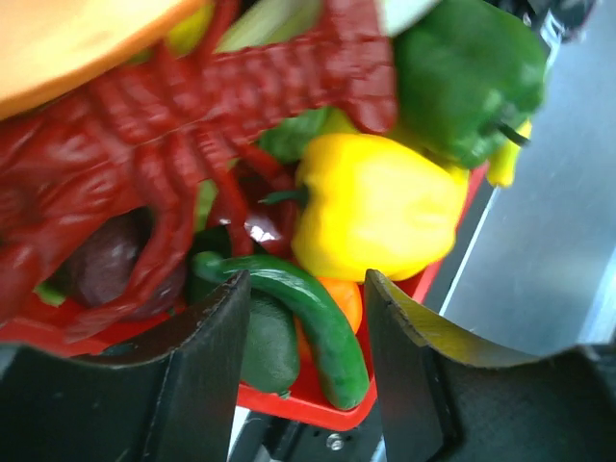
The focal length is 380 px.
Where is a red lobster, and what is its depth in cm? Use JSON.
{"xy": [144, 124], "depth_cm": 14.3}
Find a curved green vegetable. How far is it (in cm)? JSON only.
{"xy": [332, 332], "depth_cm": 20.7}
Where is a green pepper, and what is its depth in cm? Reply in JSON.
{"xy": [462, 78], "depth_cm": 19.0}
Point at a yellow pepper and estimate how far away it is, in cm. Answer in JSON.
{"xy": [375, 202], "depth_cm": 17.0}
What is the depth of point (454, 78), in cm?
19.1
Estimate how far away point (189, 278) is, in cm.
19.7
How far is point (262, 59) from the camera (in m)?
0.171
